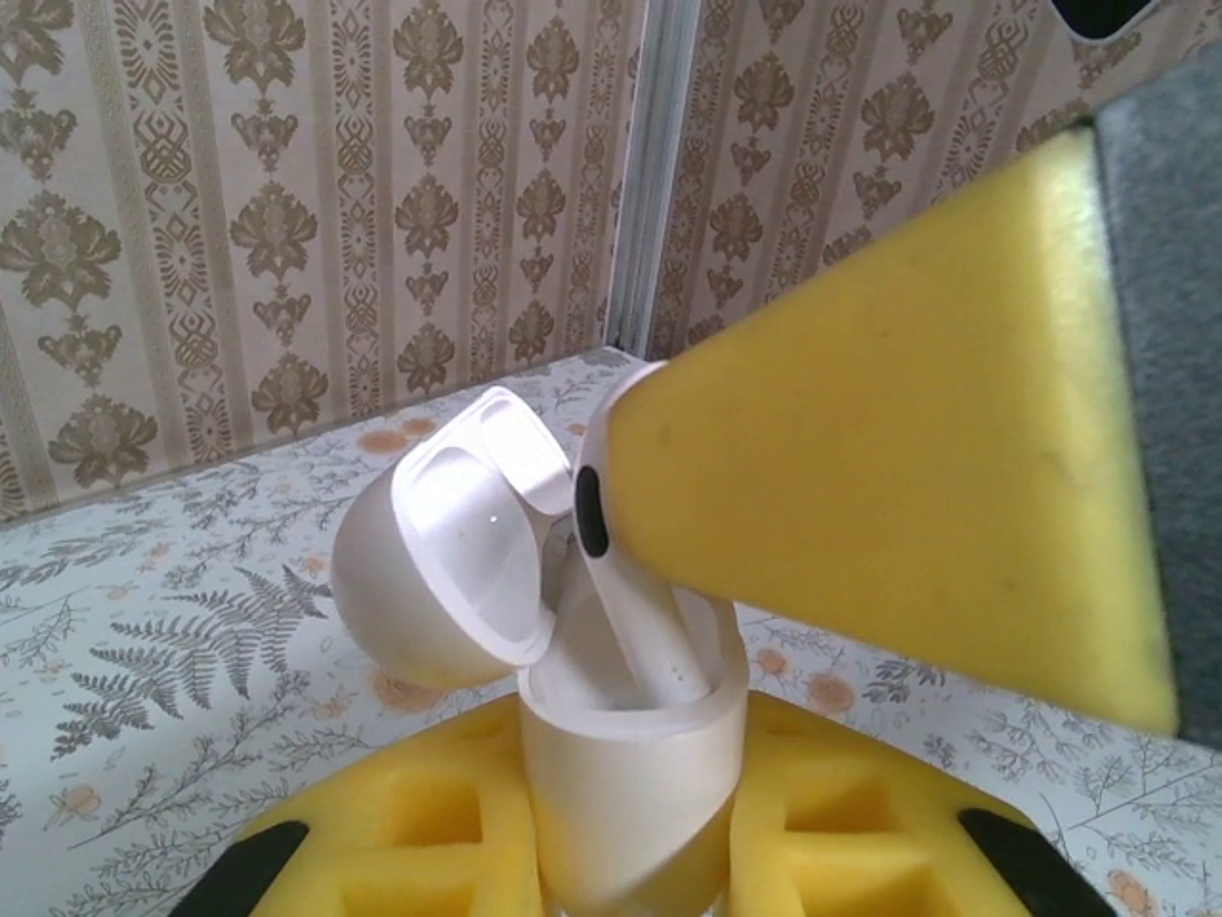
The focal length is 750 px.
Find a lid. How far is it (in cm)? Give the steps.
Location: (440, 545)
Endpoints: (396, 465), (544, 650)
Size in pixels = sqrt((544 - 396)^2 + (650 - 465)^2) = 237 px
Physical size ≈ 2.1 cm
Depth = focal length * physical size / size in pixels = 750 * 2.1 / 237 = 6.6 cm
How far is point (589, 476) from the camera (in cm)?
6.6
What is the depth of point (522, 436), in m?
0.095
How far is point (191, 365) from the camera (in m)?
0.559
